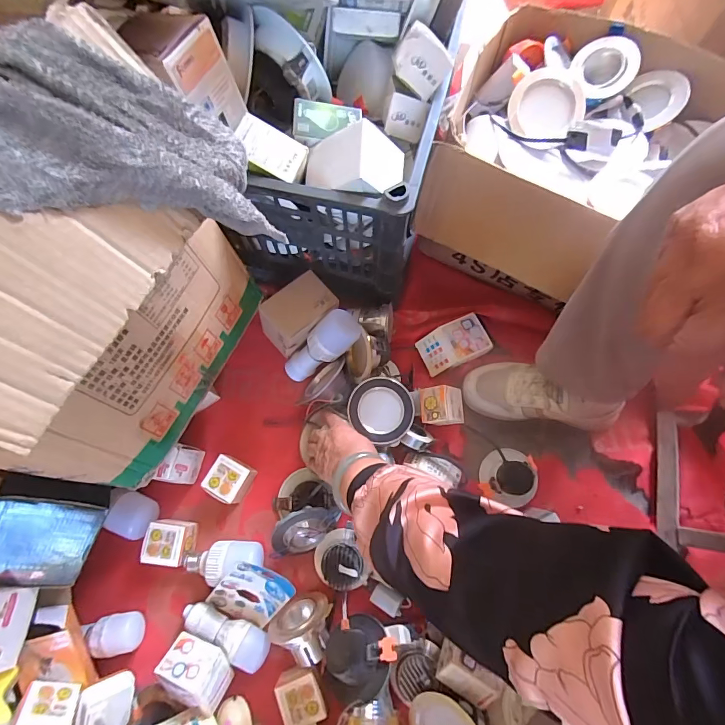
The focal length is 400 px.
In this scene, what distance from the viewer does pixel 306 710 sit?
501mm

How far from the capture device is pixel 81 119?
269 mm

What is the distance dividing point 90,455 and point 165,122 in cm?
32.3

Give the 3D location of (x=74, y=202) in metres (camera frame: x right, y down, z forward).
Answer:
(-0.203, -0.113, 0.280)

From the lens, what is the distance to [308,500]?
559mm

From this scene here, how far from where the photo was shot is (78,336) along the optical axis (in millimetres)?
289

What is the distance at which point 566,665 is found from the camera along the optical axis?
18.6cm

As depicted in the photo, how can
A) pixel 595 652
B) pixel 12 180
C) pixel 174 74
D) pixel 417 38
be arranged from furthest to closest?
pixel 417 38 → pixel 174 74 → pixel 12 180 → pixel 595 652

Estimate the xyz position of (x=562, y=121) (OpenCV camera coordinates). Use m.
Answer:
(0.266, -0.319, 0.526)

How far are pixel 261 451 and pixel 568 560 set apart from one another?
0.504m

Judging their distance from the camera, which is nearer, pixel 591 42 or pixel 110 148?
pixel 110 148

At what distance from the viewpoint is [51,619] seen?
483 mm

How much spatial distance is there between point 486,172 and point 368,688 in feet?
2.146

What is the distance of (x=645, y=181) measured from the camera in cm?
49.1

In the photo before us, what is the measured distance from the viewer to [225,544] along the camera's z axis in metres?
0.565

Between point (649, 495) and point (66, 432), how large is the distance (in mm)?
771

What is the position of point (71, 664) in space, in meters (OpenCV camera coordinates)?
(-0.357, 0.371, 0.488)

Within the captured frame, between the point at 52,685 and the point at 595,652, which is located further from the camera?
the point at 52,685

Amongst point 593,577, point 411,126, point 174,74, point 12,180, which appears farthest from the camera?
point 411,126

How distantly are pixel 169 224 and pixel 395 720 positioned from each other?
0.613 metres

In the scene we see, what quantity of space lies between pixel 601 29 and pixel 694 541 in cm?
72.1

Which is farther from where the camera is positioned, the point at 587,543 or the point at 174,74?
the point at 174,74

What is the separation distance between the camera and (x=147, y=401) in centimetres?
44.2
